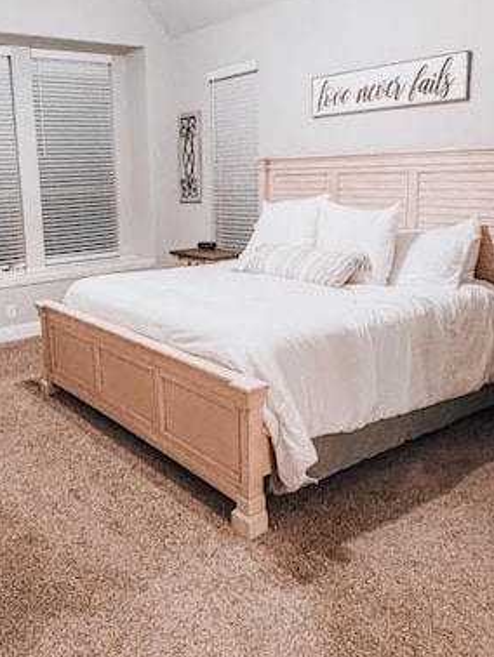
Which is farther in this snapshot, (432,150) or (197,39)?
(197,39)

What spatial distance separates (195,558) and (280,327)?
96 centimetres

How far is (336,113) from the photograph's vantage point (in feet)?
14.4

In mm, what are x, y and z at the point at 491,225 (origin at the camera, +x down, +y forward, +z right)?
(-612, 3689, 1359)

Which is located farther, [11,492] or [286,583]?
[11,492]

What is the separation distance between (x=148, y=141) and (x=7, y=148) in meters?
1.29

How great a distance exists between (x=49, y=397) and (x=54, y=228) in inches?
81.7

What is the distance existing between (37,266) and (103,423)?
92.4 inches

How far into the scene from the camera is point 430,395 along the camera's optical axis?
317 centimetres

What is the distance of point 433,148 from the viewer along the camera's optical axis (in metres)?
3.90

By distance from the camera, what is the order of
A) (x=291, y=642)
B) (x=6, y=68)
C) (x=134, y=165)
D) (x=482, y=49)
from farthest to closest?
(x=134, y=165)
(x=6, y=68)
(x=482, y=49)
(x=291, y=642)

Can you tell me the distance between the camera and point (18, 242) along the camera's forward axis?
508 centimetres

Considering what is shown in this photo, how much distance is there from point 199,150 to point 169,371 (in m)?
3.29

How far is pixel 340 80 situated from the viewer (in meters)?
4.31

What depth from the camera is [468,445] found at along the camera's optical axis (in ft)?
10.9

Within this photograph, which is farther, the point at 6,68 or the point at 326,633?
the point at 6,68

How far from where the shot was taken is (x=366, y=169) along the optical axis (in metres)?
4.21

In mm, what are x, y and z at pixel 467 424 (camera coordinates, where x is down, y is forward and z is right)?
(502, 3576, 1158)

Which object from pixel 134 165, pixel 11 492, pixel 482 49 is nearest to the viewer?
pixel 11 492

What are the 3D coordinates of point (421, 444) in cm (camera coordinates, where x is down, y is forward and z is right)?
(57, 335, 86)

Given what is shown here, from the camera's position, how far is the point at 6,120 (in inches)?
188

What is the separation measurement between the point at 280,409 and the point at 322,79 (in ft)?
9.60

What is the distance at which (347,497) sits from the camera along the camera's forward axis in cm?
280
